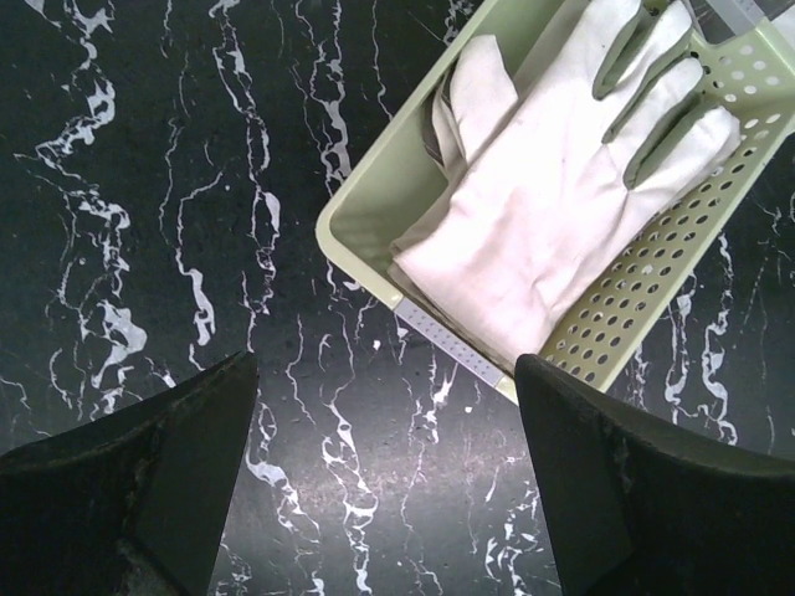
- With a forward move of 100 millimeters, do the fingertips end up beyond where they'd be level with the pale yellow-green latticed plastic basket @ [395, 180]? Answer yes or no.
= no
- Moving the gripper 80 millimeters ahead, are its fingertips left short of the white glove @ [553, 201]? Answer yes or no.
= yes
- To reach the pale yellow-green latticed plastic basket @ [395, 180], does the white glove need to go left or right, judging by the image?
= left
